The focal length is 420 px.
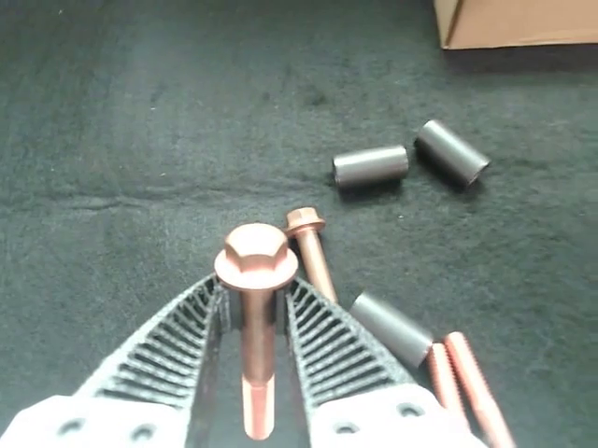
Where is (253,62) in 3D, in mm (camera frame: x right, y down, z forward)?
(-22, -92, 256)

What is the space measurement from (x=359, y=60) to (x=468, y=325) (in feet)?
0.525

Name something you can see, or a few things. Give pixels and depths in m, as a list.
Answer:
- dark sleeve [392,327]: 0.179 m
- copper bolt [254,346]: 0.129 m

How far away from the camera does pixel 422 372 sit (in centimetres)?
18.3

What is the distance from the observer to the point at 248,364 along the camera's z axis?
0.135 meters

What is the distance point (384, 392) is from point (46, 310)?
17.8 cm

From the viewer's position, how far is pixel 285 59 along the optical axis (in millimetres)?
256

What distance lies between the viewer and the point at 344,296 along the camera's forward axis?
198mm

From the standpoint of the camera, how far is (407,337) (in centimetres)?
17.8

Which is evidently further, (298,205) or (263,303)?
(298,205)

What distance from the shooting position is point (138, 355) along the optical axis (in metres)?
0.092

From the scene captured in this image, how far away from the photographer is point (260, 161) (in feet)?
0.755

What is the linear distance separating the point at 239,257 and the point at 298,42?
0.614 feet

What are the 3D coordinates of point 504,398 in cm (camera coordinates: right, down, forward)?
(9.0, 7.7, 17.9)

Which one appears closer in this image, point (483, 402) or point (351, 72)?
point (483, 402)

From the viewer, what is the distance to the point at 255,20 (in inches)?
10.65

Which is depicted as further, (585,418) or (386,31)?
(386,31)

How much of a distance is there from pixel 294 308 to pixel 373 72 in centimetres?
18.2
